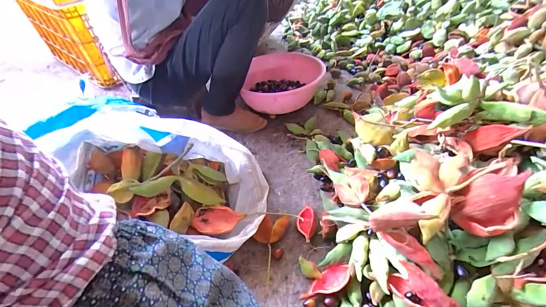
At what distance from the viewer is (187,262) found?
0.210 metres

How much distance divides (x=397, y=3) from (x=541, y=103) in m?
0.860

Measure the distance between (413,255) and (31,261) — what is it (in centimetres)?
45.3

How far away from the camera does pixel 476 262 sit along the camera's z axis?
384mm

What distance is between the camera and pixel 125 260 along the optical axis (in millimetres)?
166

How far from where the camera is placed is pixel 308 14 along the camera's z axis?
55.63 inches

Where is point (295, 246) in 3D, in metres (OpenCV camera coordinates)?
(0.052, 0.214, 0.565)

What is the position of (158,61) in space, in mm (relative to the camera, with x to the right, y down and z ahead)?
(-313, -251, 668)

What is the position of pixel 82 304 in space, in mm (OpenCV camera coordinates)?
(-110, 87, 142)

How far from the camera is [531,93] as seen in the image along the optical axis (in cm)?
43.5

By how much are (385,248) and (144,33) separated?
2.364 feet

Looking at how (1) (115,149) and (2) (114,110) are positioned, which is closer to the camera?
(2) (114,110)

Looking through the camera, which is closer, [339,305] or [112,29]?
[339,305]

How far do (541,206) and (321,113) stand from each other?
612mm

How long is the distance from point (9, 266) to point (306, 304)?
0.463 m

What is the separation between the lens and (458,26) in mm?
953

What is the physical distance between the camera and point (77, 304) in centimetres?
14.1

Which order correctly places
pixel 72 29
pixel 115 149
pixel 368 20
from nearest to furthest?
pixel 115 149 < pixel 72 29 < pixel 368 20

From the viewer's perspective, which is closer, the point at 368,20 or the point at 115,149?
the point at 115,149

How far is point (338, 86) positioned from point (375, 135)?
47.8 cm

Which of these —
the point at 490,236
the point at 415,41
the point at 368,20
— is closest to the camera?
the point at 490,236

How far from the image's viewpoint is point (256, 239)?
55.5cm

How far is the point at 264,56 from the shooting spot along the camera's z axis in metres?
0.878
